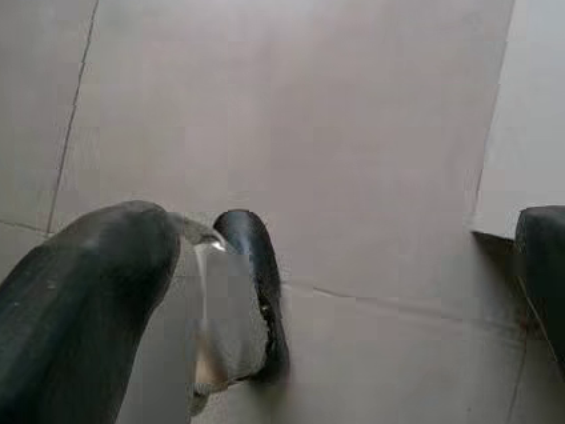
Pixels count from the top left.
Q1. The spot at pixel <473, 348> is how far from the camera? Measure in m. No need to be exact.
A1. about 0.66 meters

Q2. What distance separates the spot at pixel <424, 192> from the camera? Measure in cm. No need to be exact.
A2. about 66 centimeters

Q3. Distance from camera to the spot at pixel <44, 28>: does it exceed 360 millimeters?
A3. yes

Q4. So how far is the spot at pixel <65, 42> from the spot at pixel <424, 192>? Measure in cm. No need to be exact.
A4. about 49 centimeters

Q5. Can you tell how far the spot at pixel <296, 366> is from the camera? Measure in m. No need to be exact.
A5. about 0.67 meters

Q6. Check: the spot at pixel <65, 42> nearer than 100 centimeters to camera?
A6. yes

